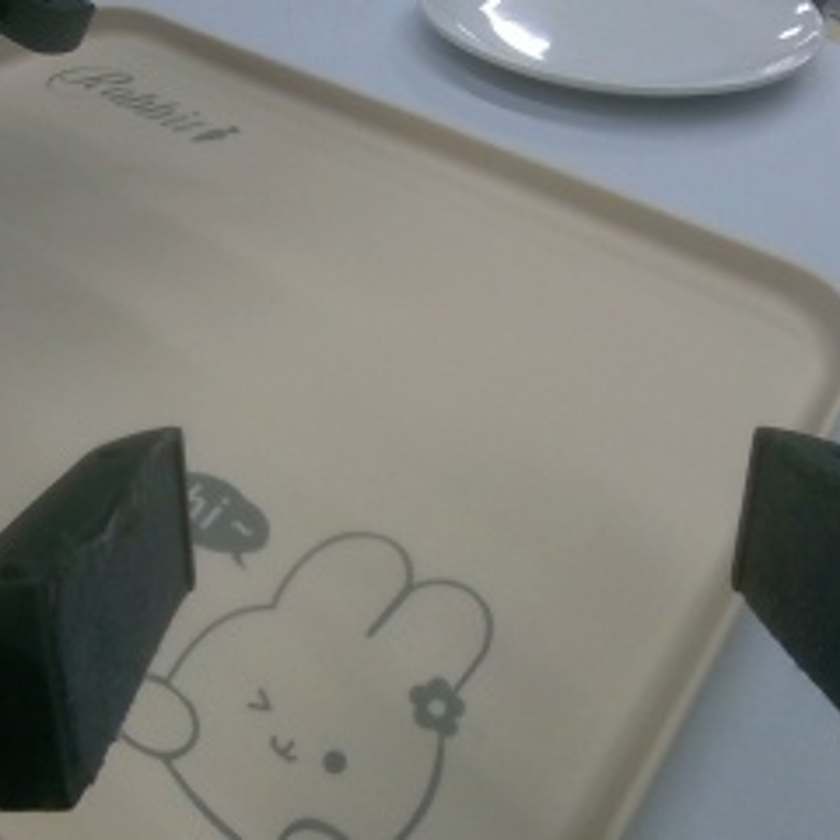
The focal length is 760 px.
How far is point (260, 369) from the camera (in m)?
0.22
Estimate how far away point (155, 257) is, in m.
0.25
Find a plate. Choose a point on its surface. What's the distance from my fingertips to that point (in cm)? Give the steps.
Where the fingertips would meet: at (454, 463), depth ~ 11.2 cm
Plate: at (638, 47), depth ~ 37.3 cm
Forward = object depth - fingertip depth = 37.3 - 11.2 = 26.1 cm
Right of the fingertips ~ 11.2 cm
Down from the fingertips ~ -19.0 cm
Straight-line distance = sqrt(forward**2 + right**2 + down**2) = sqrt(26.1**2 + 11.2**2 + (-19.0)**2) = 34.2 cm
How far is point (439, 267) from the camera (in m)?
0.26
